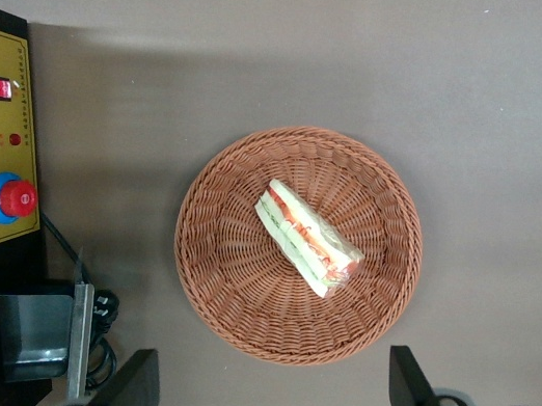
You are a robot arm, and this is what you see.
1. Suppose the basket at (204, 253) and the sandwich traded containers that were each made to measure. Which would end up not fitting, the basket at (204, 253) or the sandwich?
The basket
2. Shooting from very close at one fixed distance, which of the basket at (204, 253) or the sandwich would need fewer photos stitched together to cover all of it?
The sandwich
